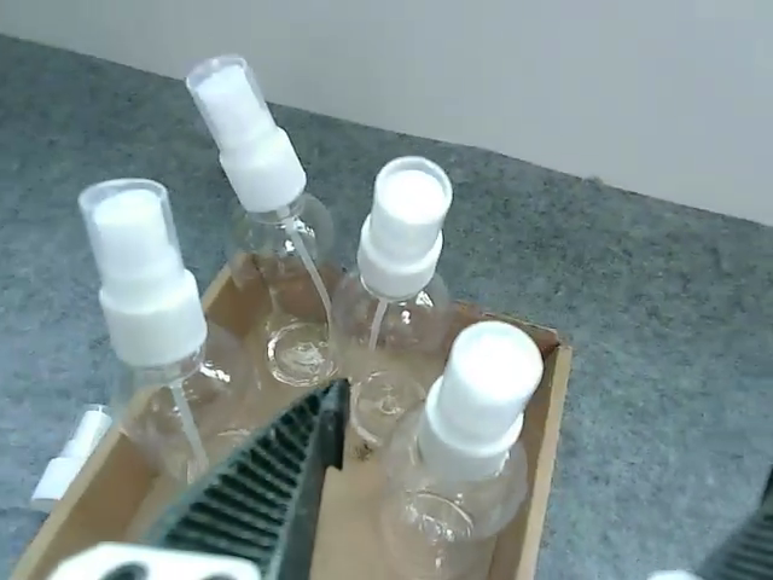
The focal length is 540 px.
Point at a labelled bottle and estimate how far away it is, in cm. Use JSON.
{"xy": [393, 308], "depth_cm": 16.5}
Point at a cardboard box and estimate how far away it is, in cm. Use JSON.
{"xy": [116, 496], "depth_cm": 19.9}
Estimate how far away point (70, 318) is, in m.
0.268
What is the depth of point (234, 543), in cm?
7.8
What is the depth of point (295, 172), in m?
0.170
